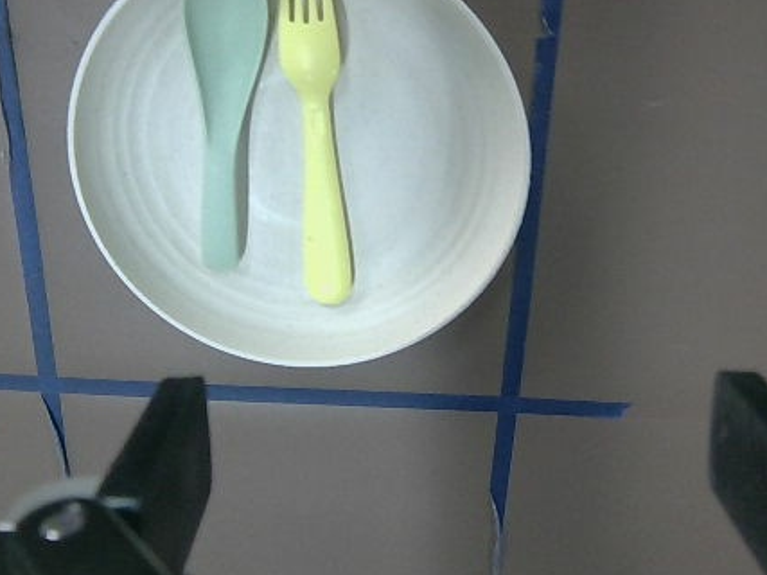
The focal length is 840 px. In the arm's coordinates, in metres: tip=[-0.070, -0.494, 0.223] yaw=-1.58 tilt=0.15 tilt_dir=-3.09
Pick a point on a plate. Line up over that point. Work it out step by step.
Plate: at (428, 103)
Spot straight below the gripper: (428, 96)
Error right in the image ≈ 0.000 m
Error up in the image ≈ -0.004 m
Image right, in the arm's axes = (cos(yaw), sin(yaw)) = (cos(-1.58), sin(-1.58)) = (-0.009, -1.000)
Image up, in the arm's axes = (-sin(yaw), cos(yaw)) = (1.000, -0.009)
Move = error right * image right + error up * image up = 0.000 * (-0.009, -1.000) + (-0.004) * (1.000, -0.009) = (-0.004, 0.000) m
New position = tip + move = (-0.070, -0.494) + (-0.004, 0.000) = (-0.074, -0.494) m
Distance to move = sqrt((-0.004)^2 + 0.000^2) = 0.004 m
Already lined up (within 0.02 m)? 0.004 < 0.02, so yes
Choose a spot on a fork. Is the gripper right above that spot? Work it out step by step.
Fork: at (308, 47)
Spot straight below the gripper: (428, 96)
Error right in the image ≈ -0.050 m
Error up in the image ≈ 0.026 m
Image right, in the arm's axes = (cos(yaw), sin(yaw)) = (cos(-1.58), sin(-1.58)) = (-0.009, -1.000)
Image up, in the arm's axes = (-sin(yaw), cos(yaw)) = (1.000, -0.009)
Move = error right * image right + error up * image up = -0.050 * (-0.009, -1.000) + 0.026 * (1.000, -0.009) = (0.026, 0.050) m
New position = tip + move = (-0.070, -0.494) + (0.026, 0.050) = (-0.044, -0.444) m
Distance to move = sqrt(0.026^2 + 0.050^2) = 0.056 m
Lined up (within 0.02 m)? 0.056 >= 0.02, so no
